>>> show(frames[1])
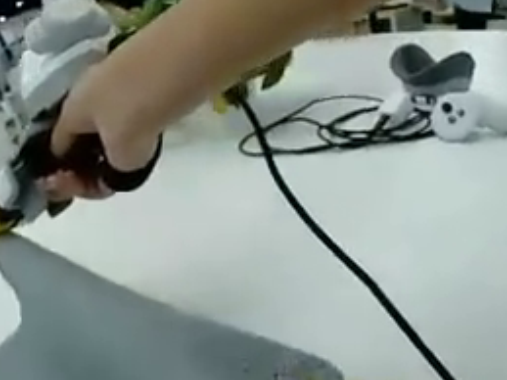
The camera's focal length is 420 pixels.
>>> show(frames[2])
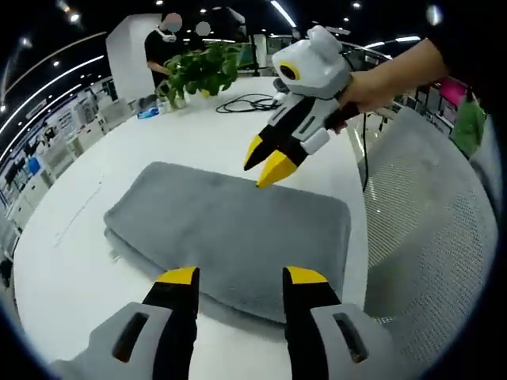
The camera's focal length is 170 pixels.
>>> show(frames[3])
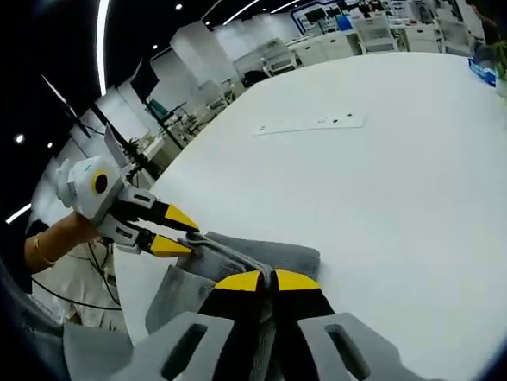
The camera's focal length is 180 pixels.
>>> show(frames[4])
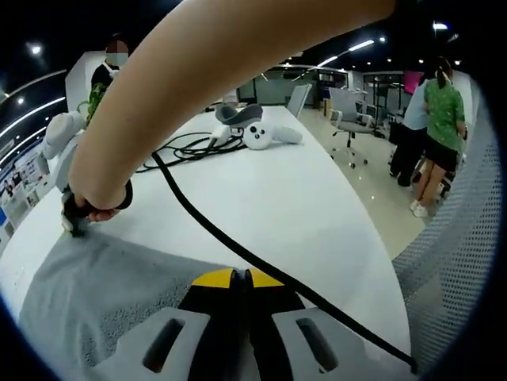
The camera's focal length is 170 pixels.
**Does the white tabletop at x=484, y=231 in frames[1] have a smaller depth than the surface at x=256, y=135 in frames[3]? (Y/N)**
Y

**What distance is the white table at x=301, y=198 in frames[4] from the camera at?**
0.201 metres

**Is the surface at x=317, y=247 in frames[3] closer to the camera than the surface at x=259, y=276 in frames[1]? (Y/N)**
Y

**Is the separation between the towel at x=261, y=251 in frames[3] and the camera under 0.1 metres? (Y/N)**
N

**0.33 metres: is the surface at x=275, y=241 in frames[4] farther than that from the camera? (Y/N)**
N

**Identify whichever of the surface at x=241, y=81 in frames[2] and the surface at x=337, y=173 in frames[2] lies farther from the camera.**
The surface at x=241, y=81 in frames[2]

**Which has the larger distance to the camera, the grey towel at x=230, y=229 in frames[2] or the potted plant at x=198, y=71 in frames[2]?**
The potted plant

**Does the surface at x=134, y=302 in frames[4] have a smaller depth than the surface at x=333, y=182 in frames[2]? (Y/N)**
Y

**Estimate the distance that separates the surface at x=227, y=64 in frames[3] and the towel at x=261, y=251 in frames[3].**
4.665 metres

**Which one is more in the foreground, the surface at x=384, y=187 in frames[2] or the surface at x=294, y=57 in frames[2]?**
The surface at x=294, y=57 in frames[2]

